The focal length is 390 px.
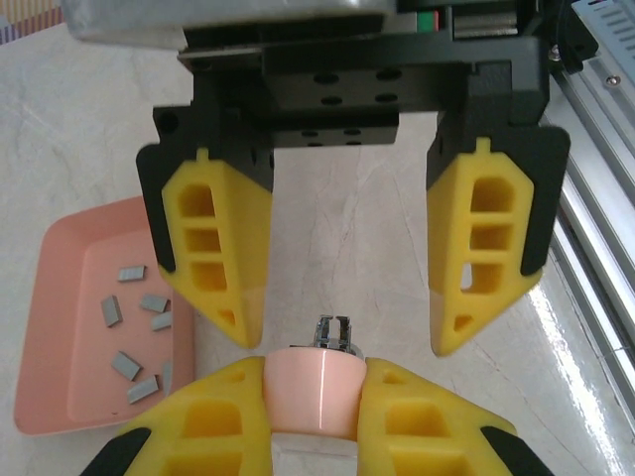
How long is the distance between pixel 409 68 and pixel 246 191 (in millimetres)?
62

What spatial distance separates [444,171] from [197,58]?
0.255 ft

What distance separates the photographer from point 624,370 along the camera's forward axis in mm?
247

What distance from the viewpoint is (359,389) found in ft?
0.25

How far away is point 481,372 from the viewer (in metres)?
0.27

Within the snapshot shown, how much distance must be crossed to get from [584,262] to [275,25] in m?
0.28

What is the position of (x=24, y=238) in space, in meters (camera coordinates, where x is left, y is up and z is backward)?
(0.309, 0.001, -0.414)

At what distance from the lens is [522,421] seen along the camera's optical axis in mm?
248

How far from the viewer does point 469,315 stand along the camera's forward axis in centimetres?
11.1

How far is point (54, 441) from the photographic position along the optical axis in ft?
1.04

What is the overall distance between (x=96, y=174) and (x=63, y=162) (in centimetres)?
5.6

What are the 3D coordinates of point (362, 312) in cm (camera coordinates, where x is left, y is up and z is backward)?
(-3.9, -5.6, -29.9)

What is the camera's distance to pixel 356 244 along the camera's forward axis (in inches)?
12.68

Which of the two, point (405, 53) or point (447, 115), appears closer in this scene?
point (405, 53)

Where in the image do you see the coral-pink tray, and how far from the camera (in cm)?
(69,298), 35.5 cm

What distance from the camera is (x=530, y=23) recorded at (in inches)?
3.78

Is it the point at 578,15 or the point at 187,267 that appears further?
the point at 578,15
